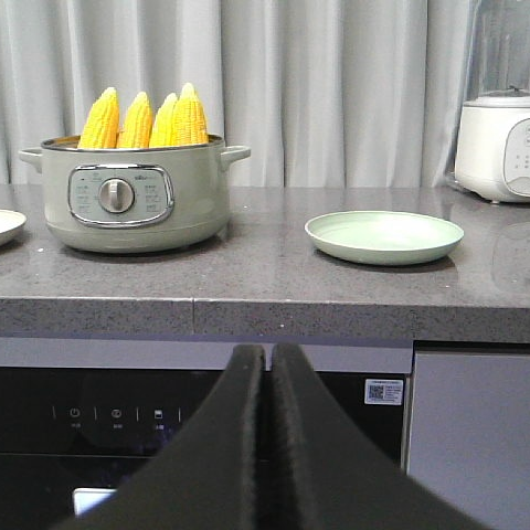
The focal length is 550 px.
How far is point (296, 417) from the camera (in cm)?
8.6
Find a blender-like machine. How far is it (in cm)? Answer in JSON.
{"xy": [529, 105], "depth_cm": 91.4}
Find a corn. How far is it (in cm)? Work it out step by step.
Pixel: (145, 120)
Endpoints: (125, 118), (153, 124)
Size in pixels = √((153 − 125)² + (124 − 118)²) = 29 px
Actual size ≈ 4.1 cm
Depth = focal length × actual size ÷ size in pixels = 550 × 4.1 ÷ 29 = 77.8 cm
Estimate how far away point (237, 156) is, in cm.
73.0
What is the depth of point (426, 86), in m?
1.101
